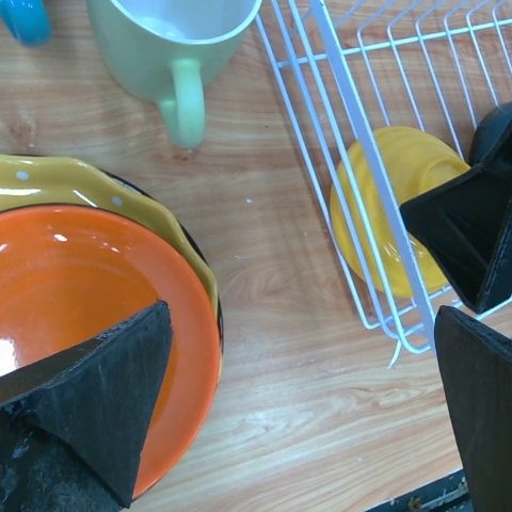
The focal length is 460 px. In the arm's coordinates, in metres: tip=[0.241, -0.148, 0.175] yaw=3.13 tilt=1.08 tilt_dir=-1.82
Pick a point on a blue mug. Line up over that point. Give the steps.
Blue mug: at (36, 27)
Where the gripper would land: (219, 318)
Offset right in the picture ~ -0.096 m
Offset up in the picture ~ 0.128 m
Picture right, in the arm's axes = (cos(yaw), sin(yaw)) = (cos(3.13), sin(3.13)) = (-1.000, 0.012)
Picture up, in the arm's axes = (-sin(yaw), cos(yaw)) = (-0.012, -1.000)
Move = offset right * picture right + offset up * picture up = -0.096 * (-1.000, 0.012) + 0.128 * (-0.012, -1.000) = (0.094, -0.129) m
Goal = tip + move = (0.241, -0.148) + (0.094, -0.129) = (0.335, -0.277) m
Distance to move = sqrt(0.094**2 + (-0.129)**2) = 0.160 m
Lined up before the move (within 0.02 m)? 0.160 >= 0.02, so no
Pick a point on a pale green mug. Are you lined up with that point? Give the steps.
Pale green mug: at (168, 40)
Where the gripper would land: (219, 318)
Offset right in the picture ~ -0.041 m
Offset up in the picture ~ 0.123 m
Picture right, in the arm's axes = (cos(yaw), sin(yaw)) = (cos(3.13), sin(3.13)) = (-1.000, 0.012)
Picture up, in the arm's axes = (-sin(yaw), cos(yaw)) = (-0.012, -1.000)
Move = offset right * picture right + offset up * picture up = -0.041 * (-1.000, 0.012) + 0.123 * (-0.012, -1.000) = (0.040, -0.123) m
Goal = tip + move = (0.241, -0.148) + (0.040, -0.123) = (0.281, -0.271) m
Distance to move = sqrt(0.040**2 + (-0.123)**2) = 0.129 m
Lined up (within 0.02 m)? 0.129 >= 0.02, so no
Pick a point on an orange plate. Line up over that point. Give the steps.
Orange plate: at (48, 271)
Where the gripper would land: (219, 318)
Offset right in the picture ~ -0.086 m
Offset up in the picture ~ 0.022 m
Picture right, in the arm's axes = (cos(yaw), sin(yaw)) = (cos(3.13), sin(3.13)) = (-1.000, 0.012)
Picture up, in the arm's axes = (-sin(yaw), cos(yaw)) = (-0.012, -1.000)
Move = offset right * picture right + offset up * picture up = -0.086 * (-1.000, 0.012) + 0.022 * (-0.012, -1.000) = (0.086, -0.023) m
Goal = tip + move = (0.241, -0.148) + (0.086, -0.023) = (0.327, -0.171) m
Distance to move = sqrt(0.086**2 + (-0.023)**2) = 0.089 m
Lined up before the move (within 0.02 m)? 0.089 >= 0.02, so no
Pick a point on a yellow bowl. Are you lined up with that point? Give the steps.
Yellow bowl: at (422, 162)
Where the gripper would land: (219, 318)
Offset right in the picture ~ 0.122 m
Offset up in the picture ~ 0.100 m
Picture right, in the arm's axes = (cos(yaw), sin(yaw)) = (cos(3.13), sin(3.13)) = (-1.000, 0.012)
Picture up, in the arm's axes = (-sin(yaw), cos(yaw)) = (-0.012, -1.000)
Move = offset right * picture right + offset up * picture up = 0.122 * (-1.000, 0.012) + 0.100 * (-0.012, -1.000) = (-0.123, -0.099) m
Goal = tip + move = (0.241, -0.148) + (-0.123, -0.099) = (0.118, -0.247) m
Distance to move = sqrt((-0.123)**2 + (-0.099)**2) = 0.158 m
Lined up (within 0.02 m)? 0.158 >= 0.02, so no
